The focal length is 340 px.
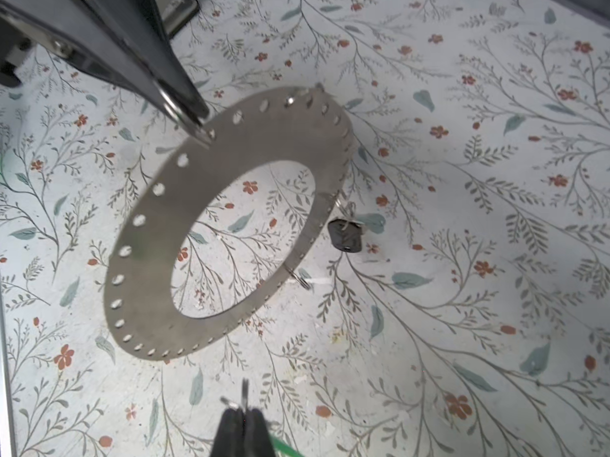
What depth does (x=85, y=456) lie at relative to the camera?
0.748 ft

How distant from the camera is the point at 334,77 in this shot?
424mm

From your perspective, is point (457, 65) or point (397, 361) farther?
point (457, 65)

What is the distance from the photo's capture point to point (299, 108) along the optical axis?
13.1 cm

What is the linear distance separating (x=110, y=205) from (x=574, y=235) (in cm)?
43.1

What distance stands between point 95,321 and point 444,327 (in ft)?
0.97

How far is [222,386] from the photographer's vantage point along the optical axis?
25.6cm

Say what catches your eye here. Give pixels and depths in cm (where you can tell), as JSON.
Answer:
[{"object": "green key tag", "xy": [288, 450], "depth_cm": 23.8}, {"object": "floral table", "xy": [560, 255], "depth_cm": 31.5}, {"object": "black-headed key", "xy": [345, 238], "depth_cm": 31.8}, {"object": "keyring", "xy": [300, 136]}]

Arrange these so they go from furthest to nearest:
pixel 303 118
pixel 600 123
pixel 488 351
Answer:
pixel 600 123, pixel 488 351, pixel 303 118

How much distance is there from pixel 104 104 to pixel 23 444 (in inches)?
14.56

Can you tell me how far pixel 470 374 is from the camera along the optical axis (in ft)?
0.88

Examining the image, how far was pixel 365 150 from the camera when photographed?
1.212 feet

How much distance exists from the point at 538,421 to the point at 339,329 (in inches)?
5.39

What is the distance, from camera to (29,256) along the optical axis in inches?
12.02

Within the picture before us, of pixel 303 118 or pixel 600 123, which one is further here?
pixel 600 123

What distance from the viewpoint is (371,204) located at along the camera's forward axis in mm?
337

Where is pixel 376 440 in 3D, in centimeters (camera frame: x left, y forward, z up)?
(-4.7, 24.5, -13.9)

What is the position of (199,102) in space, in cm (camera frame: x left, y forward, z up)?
(3.2, 9.9, 3.6)
